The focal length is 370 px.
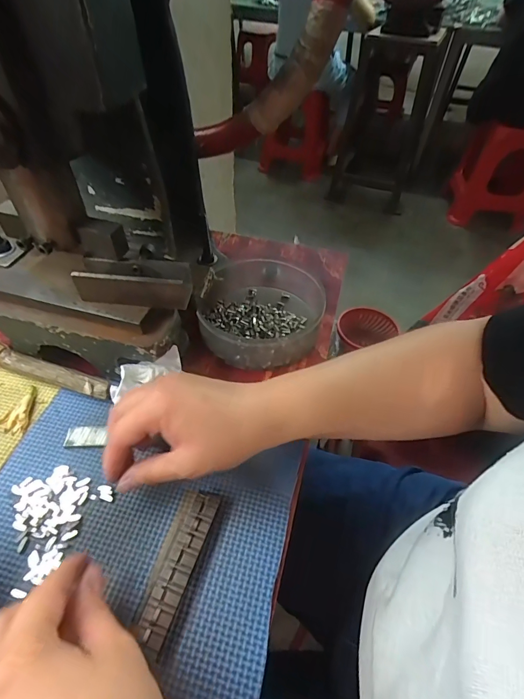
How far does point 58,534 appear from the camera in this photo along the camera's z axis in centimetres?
26.7

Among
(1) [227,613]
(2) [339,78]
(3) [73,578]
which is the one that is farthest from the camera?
(2) [339,78]

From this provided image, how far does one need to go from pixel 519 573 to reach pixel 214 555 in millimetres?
183

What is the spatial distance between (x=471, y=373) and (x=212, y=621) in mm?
257

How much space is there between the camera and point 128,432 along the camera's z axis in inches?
9.66

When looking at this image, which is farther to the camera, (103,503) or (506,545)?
(103,503)

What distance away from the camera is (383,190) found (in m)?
2.203

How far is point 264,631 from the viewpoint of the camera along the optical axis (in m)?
0.235

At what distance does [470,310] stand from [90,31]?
1.045m

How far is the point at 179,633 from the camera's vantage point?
0.761 ft

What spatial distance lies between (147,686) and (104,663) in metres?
0.022

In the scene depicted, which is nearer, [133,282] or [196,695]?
[196,695]

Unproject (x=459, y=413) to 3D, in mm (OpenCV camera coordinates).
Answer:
(163, 53, 307)

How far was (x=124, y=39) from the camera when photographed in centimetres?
21.9

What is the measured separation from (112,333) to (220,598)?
21.4 centimetres

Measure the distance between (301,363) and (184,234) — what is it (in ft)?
0.720

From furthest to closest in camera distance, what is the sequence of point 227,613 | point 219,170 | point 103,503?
point 219,170
point 103,503
point 227,613

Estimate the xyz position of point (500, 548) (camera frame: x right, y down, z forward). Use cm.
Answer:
(11.1, 9.3, 17.3)

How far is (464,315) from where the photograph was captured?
102.4cm

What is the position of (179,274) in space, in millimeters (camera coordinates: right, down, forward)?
(-68, -63, 309)

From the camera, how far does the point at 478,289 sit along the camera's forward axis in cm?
97.9

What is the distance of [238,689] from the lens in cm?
21.6

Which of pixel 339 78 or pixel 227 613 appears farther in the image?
pixel 339 78
